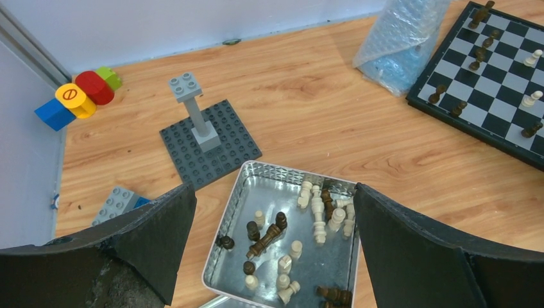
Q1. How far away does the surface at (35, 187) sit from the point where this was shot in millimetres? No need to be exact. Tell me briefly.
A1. The camera is separated from the surface at (35, 187) by 428 millimetres.

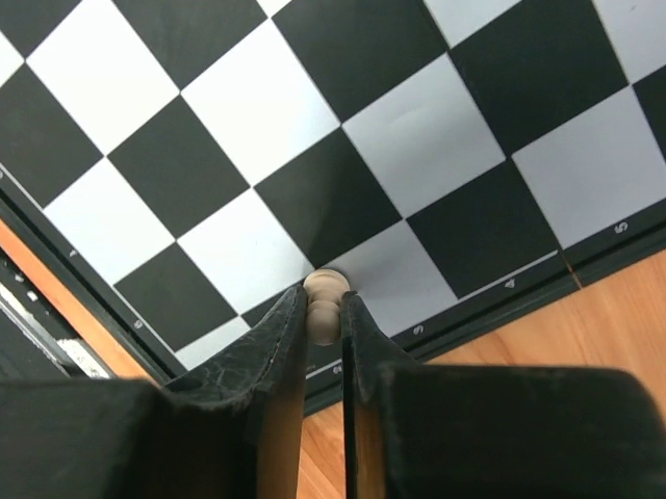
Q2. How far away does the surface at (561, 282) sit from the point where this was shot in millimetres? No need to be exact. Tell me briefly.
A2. The camera is separated from the surface at (561, 282) by 144 millimetres.

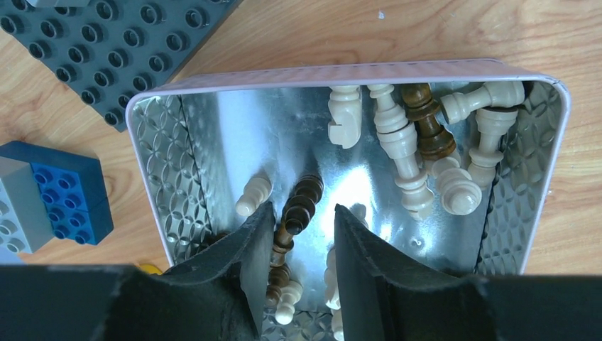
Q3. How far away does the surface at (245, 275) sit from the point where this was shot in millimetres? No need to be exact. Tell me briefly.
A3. The camera is separated from the surface at (245, 275) by 68 millimetres.

